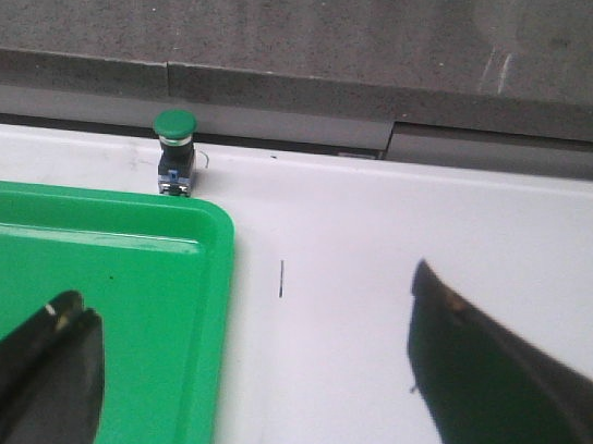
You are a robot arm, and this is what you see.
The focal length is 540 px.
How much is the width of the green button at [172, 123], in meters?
0.036 m
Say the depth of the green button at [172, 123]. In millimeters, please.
470 mm from the camera.
